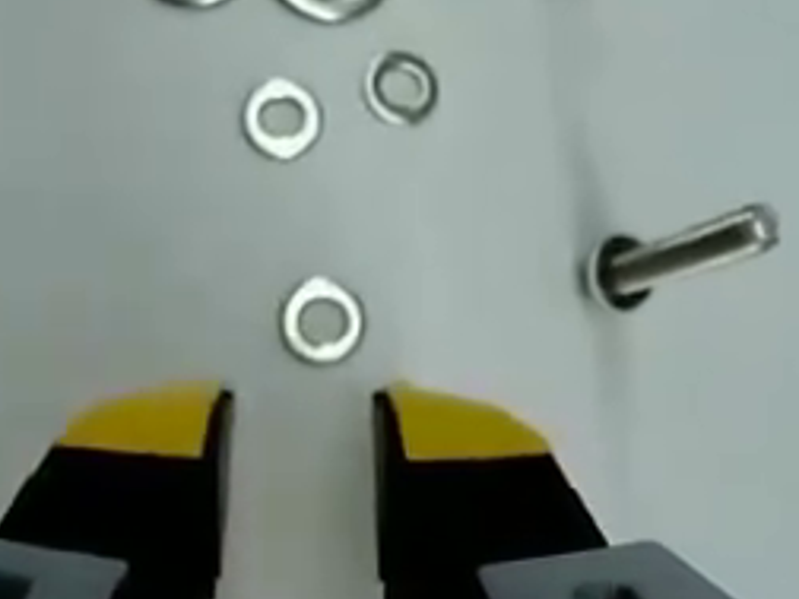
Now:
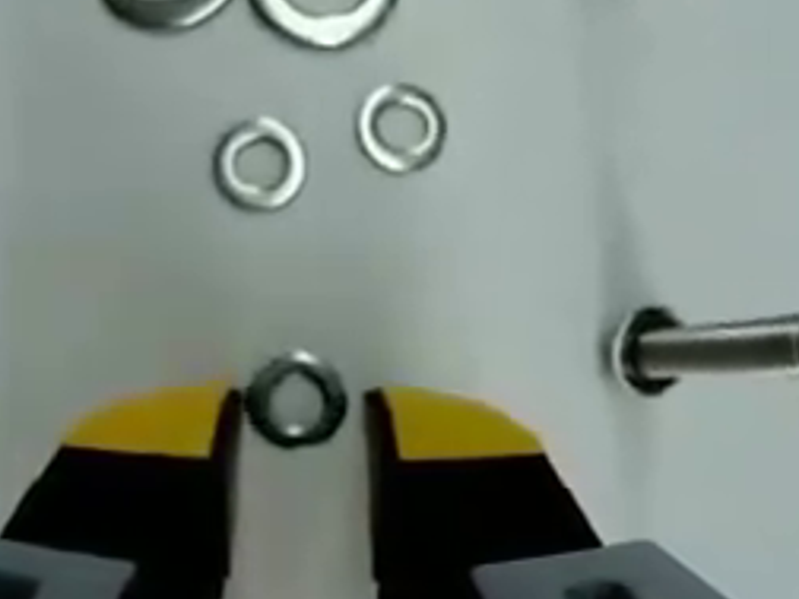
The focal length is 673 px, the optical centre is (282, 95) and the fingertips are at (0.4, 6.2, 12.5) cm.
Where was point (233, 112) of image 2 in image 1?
[254, 76]
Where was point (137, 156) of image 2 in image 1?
[164, 121]
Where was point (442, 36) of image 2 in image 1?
[430, 13]
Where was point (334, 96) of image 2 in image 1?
[341, 62]
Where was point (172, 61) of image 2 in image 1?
[198, 33]
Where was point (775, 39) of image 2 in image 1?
[718, 20]
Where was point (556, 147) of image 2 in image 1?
[530, 106]
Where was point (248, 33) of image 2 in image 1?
[265, 9]
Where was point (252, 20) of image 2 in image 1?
out of view
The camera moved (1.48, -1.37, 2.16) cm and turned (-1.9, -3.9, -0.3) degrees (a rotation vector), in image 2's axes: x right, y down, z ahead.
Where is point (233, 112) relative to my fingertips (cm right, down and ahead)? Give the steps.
In image 1: (254, 76)
Lens distortion: small
Without the rotation = (254, 76) rotated by (1.9, 3.9, 0.3) degrees = (300, 54)
Disparity in x = 300 - 233 = 67 px
Pixels from centre = 300 - 282 = 18 px
Depth = (focal length * move right - pixels from centre * move ahead) / disparity = (673 * 1.48 - 18 * 2.16) / 67 = (996.04 - 38.88) / 67 = 957.16 / 67 = 14.3 cm
Right of the camera = (x - centre x) * depth / focal length = (233 - 282) * 14.3 / 673 = -1.0 cm
Down from the camera = (y - centre y) * depth / focal length = (112 - 95) * 14.3 / 673 = 0.4 cm
From the fingertips = (right, down, depth) - fingertips = (-1.0, 0.4, 14.3) - (0.4, 6.2, 12.5) = (-1.4, -5.8, 1.8) cm
If I closed now, would that point be between the fingertips? no
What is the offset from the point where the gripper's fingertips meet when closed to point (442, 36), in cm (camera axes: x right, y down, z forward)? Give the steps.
In image 1: (430, 13)
Lens distortion: small
Without the rotation = (430, 13) rotated by (1.9, 3.9, 0.3) degrees = (480, -10)
Disparity in y = -10 - 36 = -46 px
Pixels from centre = -10 - 95 = -105 px
Depth = (focal length * move down - pixels from centre * move ahead) / disparity = (673 * (-1.37) - (-105) * 2.16) / (-46) = (-922.01 - (-226.8)) / (-46) = -695.21 / (-46) = 15.1 cm
Right of the camera = (x - centre x) * depth / focal length = (442 - 282) * 15.1 / 673 = 3.6 cm
Down from the camera = (y - centre y) * depth / focal length = (36 - 95) * 15.1 / 673 = -1.3 cm
From the fingertips = (right, down, depth) - fingertips = (3.6, -1.3, 15.1) - (0.4, 6.2, 12.5) = (3.2, -7.5, 2.6) cm
If I closed now, would that point be between the fingertips? no
